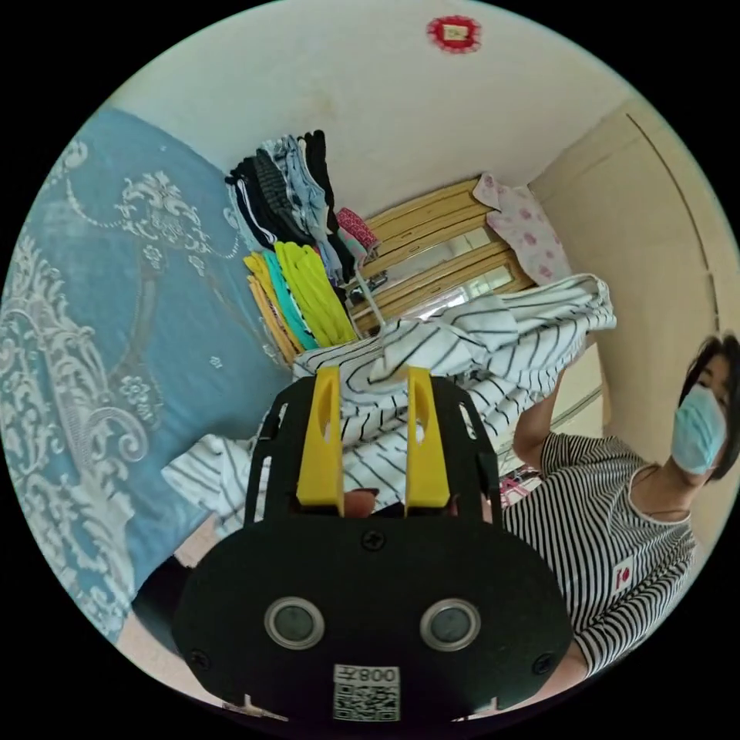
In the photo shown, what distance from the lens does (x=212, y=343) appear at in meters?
0.38

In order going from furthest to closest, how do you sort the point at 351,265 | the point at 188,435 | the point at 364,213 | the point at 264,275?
the point at 364,213
the point at 351,265
the point at 264,275
the point at 188,435

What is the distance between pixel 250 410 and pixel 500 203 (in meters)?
2.86

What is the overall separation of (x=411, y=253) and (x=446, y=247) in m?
0.41

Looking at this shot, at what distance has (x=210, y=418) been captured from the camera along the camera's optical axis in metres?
0.31

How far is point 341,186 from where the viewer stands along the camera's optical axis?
4.106 feet

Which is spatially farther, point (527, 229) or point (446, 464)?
point (527, 229)

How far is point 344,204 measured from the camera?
4.951ft

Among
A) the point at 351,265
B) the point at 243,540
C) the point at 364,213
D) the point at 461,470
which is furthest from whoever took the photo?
the point at 364,213

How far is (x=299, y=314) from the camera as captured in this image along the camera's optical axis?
25.28 inches

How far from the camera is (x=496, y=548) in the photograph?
4.2 centimetres

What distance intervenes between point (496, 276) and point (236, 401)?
2507 mm

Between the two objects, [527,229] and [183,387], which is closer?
[183,387]

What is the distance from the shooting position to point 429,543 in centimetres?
4.5

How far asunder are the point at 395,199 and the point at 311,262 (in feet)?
5.90

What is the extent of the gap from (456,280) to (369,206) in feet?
3.72

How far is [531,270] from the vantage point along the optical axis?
174.3cm

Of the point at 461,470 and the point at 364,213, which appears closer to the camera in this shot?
the point at 461,470

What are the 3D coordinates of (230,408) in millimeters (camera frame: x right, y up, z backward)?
(-281, -63, -369)

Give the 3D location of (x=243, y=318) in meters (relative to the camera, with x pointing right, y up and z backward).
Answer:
(-0.364, 0.160, -0.531)

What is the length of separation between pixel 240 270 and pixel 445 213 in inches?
84.79

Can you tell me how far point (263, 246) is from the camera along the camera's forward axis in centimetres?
71.4

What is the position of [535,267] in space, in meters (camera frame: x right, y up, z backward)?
(1.704, 1.137, -1.732)
